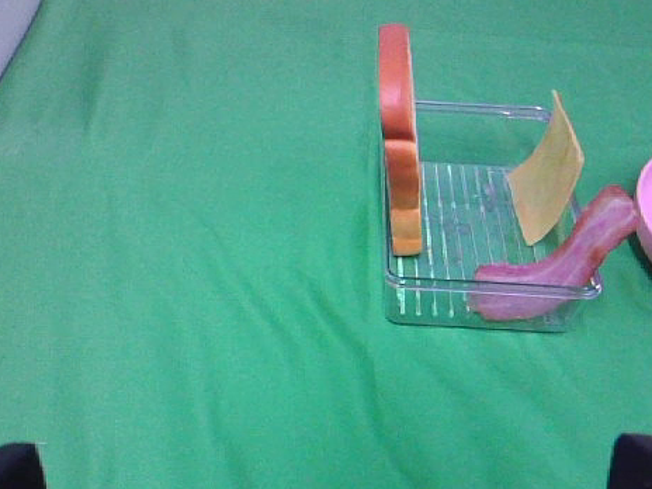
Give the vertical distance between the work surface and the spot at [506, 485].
Roughly 0.000 m.
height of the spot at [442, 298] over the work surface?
Roughly 0.017 m.
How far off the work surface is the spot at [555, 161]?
Roughly 0.050 m.
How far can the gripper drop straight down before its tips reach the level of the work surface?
Roughly 0.247 m.
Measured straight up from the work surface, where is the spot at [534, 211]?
Roughly 0.017 m.
